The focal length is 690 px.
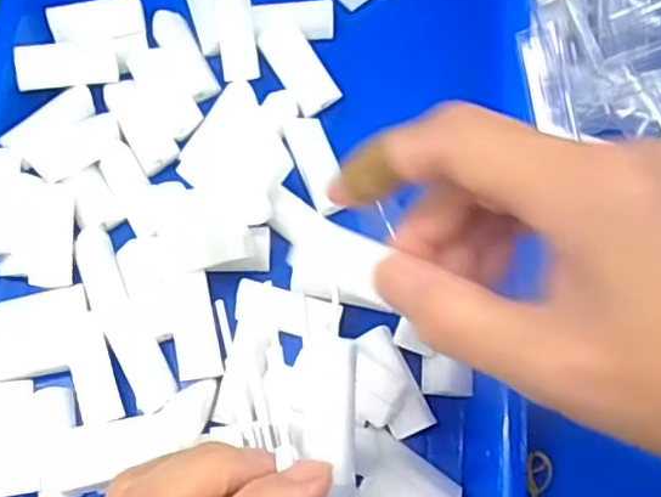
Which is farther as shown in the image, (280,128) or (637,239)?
(280,128)

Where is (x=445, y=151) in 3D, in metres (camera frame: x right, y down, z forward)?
(0.030, -0.025, 0.185)

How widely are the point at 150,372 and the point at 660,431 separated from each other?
0.19 m

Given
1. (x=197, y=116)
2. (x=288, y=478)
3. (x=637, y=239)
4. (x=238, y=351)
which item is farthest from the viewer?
(x=197, y=116)

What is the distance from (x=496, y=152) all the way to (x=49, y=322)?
20.6 cm

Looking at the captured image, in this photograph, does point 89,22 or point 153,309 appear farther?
point 89,22

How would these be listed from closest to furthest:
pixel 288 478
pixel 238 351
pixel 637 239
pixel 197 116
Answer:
pixel 637 239 < pixel 288 478 < pixel 238 351 < pixel 197 116

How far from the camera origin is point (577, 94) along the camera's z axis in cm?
32.7

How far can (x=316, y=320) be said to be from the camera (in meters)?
0.29

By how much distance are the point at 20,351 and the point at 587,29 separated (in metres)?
0.29

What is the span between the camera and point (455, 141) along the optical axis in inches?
7.21

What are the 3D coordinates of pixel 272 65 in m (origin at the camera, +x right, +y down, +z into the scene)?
(-0.028, -0.088, 0.334)

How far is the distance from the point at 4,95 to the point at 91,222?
71 millimetres

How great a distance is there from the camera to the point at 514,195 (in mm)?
176

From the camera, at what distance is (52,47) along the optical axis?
12.62 inches

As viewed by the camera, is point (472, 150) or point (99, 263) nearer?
point (472, 150)

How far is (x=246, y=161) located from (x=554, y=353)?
0.605 ft

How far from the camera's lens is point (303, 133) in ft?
1.07

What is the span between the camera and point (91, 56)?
0.32 m

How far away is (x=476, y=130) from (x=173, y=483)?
0.13m

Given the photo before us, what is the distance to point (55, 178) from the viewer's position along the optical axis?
30.1cm

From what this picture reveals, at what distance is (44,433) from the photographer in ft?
0.89

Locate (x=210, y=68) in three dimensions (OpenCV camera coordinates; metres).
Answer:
(-0.059, -0.088, 0.338)
